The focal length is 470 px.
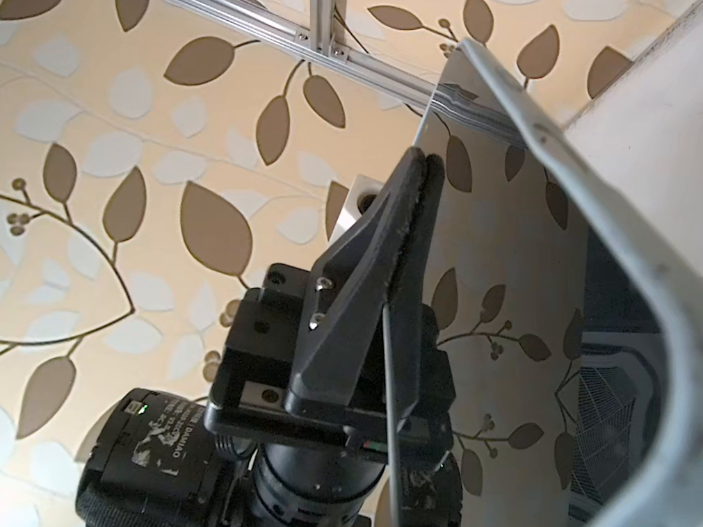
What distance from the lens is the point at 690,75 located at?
1.387 ft

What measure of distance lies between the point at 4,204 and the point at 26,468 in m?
0.348

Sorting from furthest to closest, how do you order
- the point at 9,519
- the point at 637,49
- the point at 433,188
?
the point at 9,519 > the point at 637,49 > the point at 433,188

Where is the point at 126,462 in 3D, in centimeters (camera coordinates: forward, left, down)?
(21.6, 9.4, 8.0)

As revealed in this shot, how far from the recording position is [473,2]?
0.614m

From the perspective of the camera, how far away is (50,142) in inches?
30.72

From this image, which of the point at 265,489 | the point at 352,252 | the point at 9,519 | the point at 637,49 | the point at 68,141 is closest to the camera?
the point at 352,252

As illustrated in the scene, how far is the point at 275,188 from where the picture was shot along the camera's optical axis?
79.5 centimetres

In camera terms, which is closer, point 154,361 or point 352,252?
point 352,252

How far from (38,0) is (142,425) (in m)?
0.839

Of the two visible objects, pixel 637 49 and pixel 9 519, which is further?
pixel 9 519

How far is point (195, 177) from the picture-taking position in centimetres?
78.7

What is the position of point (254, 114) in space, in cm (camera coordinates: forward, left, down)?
(81.4, 15.1, -23.1)

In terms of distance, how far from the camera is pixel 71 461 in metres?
0.702

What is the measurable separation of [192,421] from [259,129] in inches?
25.47

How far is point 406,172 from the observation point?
0.149 metres

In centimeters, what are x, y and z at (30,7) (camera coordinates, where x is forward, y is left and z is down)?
(81.7, 48.3, -36.8)

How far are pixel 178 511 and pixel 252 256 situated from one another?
0.575 m

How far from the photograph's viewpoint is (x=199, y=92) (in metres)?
0.814

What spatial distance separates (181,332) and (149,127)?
30.8 cm

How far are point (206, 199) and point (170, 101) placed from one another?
16.2 centimetres

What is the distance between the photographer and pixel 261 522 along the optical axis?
21.2cm

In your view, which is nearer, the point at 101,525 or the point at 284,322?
the point at 284,322
